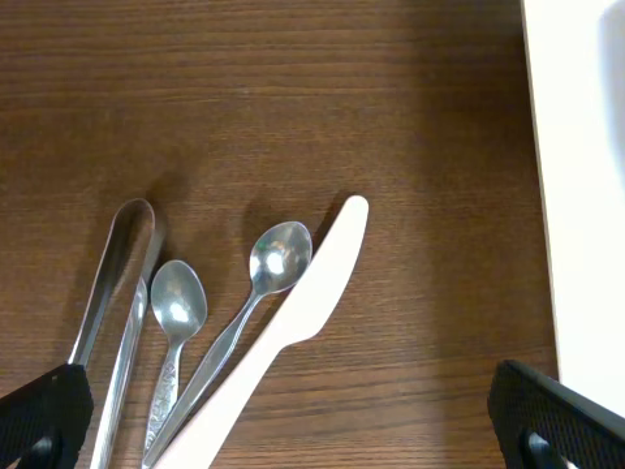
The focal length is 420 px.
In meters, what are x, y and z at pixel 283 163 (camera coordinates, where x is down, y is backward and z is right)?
(-0.036, -0.216, -0.015)

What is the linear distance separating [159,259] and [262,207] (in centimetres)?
5.8

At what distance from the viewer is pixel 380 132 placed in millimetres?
219

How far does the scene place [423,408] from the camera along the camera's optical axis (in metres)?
0.207

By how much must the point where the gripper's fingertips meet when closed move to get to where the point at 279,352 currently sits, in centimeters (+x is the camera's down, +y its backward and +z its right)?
(2.4, -11.3, -1.1)

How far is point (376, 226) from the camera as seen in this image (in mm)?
215

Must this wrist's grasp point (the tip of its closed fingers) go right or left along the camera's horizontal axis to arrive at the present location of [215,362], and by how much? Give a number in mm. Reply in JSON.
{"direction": "left", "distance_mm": 42}

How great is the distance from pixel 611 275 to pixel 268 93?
194 millimetres

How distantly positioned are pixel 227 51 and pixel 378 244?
128 mm

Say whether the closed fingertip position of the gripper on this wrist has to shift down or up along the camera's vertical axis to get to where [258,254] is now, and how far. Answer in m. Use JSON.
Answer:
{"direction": "up", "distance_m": 0.024}

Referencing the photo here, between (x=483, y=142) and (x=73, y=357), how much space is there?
0.769 feet

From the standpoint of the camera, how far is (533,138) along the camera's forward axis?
0.220m

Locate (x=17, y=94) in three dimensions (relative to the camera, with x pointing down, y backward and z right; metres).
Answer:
(-0.075, -0.216, -0.157)

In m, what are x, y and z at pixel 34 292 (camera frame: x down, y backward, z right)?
(0.030, -0.208, -0.142)

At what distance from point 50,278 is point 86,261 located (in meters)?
0.021

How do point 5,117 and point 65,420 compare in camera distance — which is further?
point 5,117

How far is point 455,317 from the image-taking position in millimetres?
212

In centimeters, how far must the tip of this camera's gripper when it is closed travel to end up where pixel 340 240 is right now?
12.2

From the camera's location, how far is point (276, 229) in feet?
0.646

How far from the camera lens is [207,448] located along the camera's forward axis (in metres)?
0.201

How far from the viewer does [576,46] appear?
0.730ft

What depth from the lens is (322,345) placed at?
0.685ft

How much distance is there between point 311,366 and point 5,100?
21.2cm

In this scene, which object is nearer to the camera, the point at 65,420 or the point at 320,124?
the point at 65,420
